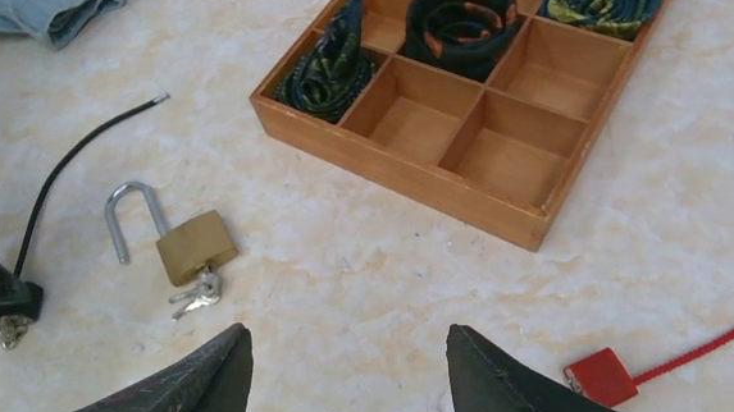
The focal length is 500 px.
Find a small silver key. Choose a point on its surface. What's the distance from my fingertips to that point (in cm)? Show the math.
Where the fingertips would meet: pixel (352, 334), depth: about 14.9 cm
Small silver key: pixel (206, 293), depth: about 38.7 cm
Forward = object depth - fingertip depth = 38.7 - 14.9 = 23.8 cm
Right of the fingertips: about -11.8 cm
Down from the fingertips: about 0.1 cm
Straight-line distance = sqrt(forward^2 + right^2 + down^2) = sqrt(23.8^2 + (-11.8)^2 + 0.1^2) = 26.6 cm
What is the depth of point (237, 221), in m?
0.423
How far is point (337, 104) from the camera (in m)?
0.395
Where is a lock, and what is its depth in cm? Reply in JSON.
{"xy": [195, 246], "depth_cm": 39.8}
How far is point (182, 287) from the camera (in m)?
0.404
